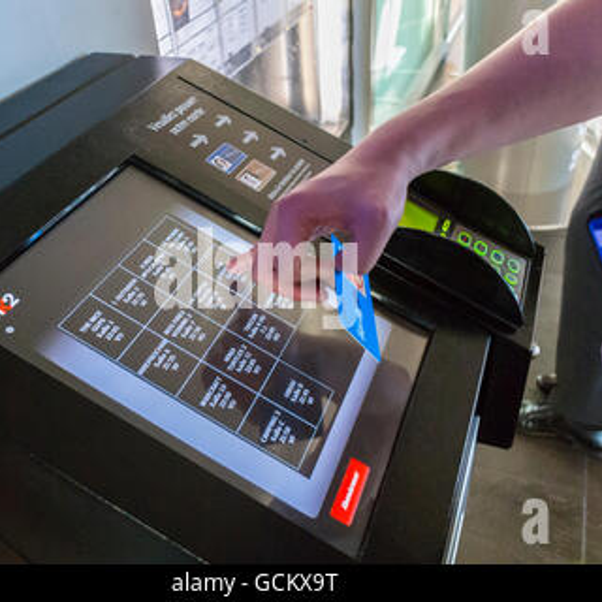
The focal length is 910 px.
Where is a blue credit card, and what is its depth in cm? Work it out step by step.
Location: (356, 307)
Edges: (333, 237), (377, 360)
Size in the image = sqrt((377 - 333)^2 + (360 - 237)^2) = 131 px
Real size ≈ 7.6 cm
Distance from the camera = focal length * real size / size in the image = 910 * 7.6 / 131 = 52.8 cm
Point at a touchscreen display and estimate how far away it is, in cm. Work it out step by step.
Location: (204, 348)
Edges: (31, 247), (388, 458)
Size in the image = sqrt((388 - 31)^2 + (458 - 247)^2) = 415 px
Real size ≈ 23.2 cm
Distance from the camera = focal length * real size / size in the image = 910 * 23.2 / 415 = 50.9 cm
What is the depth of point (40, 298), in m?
0.493
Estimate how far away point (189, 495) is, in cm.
45.0
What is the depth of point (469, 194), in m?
0.642
